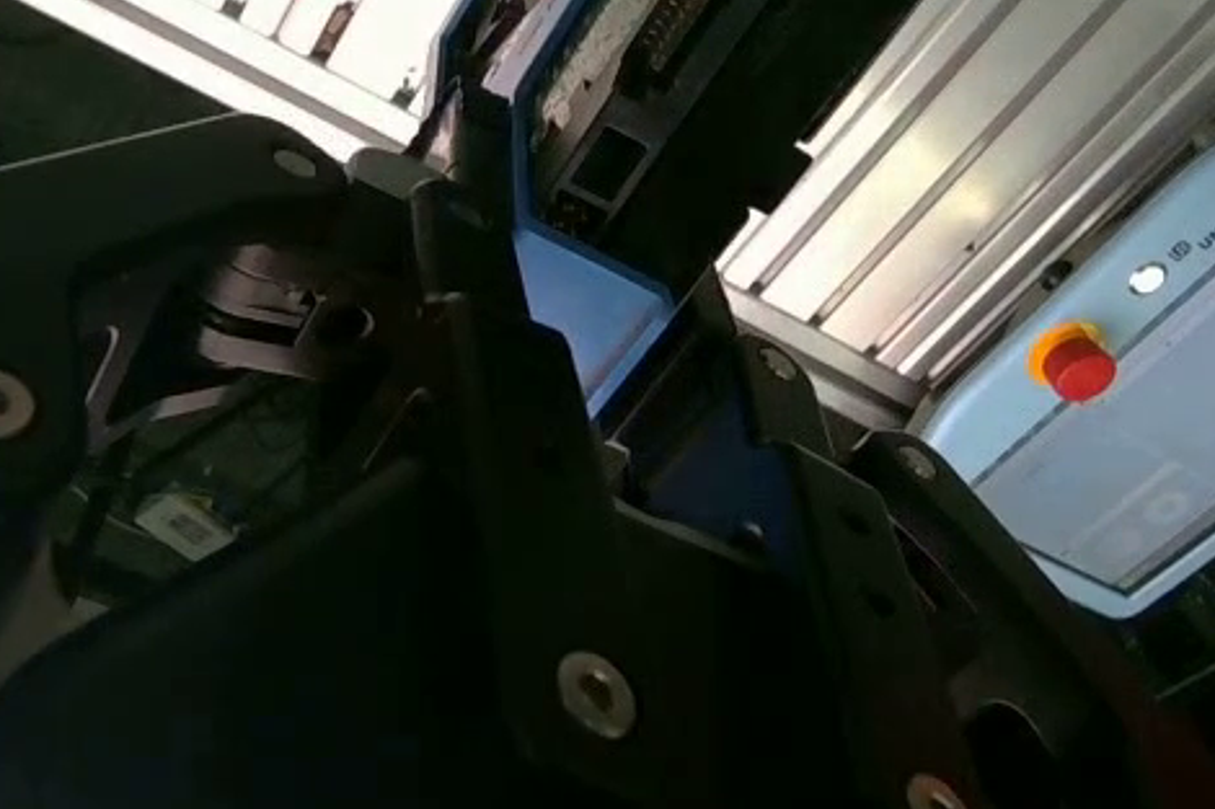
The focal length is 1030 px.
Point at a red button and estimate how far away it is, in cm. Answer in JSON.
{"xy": [1079, 365], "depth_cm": 46.3}
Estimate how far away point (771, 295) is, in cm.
50.9
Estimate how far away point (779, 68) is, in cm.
12.0
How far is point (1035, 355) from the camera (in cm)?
48.1
